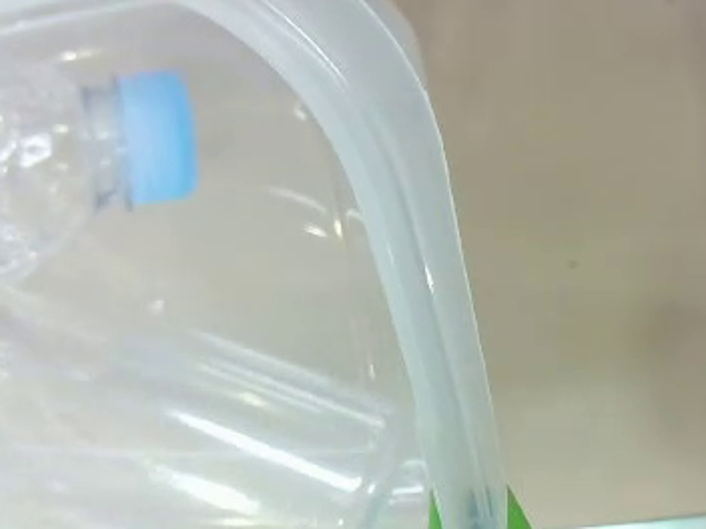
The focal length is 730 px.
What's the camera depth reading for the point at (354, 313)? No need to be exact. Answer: 12 inches.
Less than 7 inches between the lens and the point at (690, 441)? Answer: No.
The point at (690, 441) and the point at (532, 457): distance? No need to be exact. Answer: 3 inches.
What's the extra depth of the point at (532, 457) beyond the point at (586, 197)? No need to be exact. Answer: 2 inches.
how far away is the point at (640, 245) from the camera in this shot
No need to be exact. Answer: 12 inches.
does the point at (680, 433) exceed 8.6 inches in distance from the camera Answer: Yes.
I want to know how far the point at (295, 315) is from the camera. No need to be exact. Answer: 12 inches.
